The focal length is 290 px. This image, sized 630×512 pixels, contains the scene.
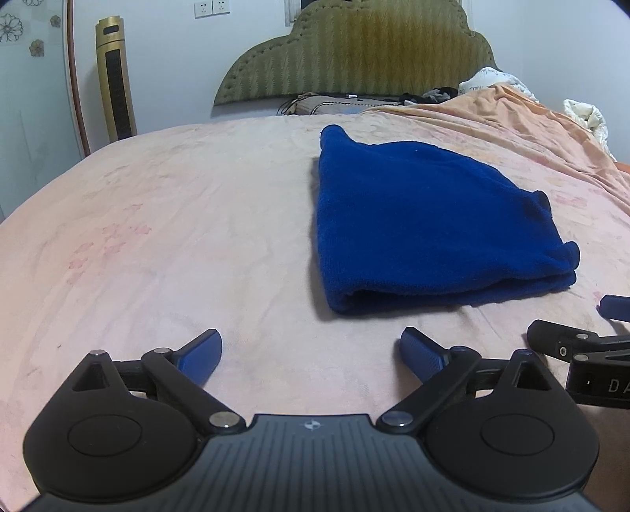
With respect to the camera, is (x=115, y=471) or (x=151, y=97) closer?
(x=115, y=471)

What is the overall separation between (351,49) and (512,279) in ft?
4.983

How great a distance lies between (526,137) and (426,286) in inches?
25.40

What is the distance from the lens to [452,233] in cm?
18.8

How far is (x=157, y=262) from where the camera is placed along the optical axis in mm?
205

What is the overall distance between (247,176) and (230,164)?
0.199 ft

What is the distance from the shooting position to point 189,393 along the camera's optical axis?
71mm

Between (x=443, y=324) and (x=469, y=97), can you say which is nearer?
(x=443, y=324)

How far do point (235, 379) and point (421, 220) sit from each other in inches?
6.11

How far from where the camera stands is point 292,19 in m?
1.083

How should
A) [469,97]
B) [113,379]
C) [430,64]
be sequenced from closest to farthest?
[113,379], [469,97], [430,64]

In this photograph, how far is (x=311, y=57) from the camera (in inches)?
46.98

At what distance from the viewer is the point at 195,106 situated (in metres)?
1.207

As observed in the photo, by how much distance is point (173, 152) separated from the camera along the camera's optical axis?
45.0cm

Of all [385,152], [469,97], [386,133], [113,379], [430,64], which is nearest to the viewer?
[113,379]

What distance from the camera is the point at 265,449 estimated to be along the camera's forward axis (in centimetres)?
5.2

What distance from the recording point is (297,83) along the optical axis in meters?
1.260

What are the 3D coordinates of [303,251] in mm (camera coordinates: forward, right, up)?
(214, -8, 9)

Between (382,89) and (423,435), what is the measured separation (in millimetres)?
1695

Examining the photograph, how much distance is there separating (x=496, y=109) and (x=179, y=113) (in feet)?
4.386

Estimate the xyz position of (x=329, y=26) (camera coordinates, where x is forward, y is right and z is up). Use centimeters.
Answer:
(111.0, 7.2, 117.3)

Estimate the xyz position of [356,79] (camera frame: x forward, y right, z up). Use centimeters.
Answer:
(132.2, 22.1, 96.5)
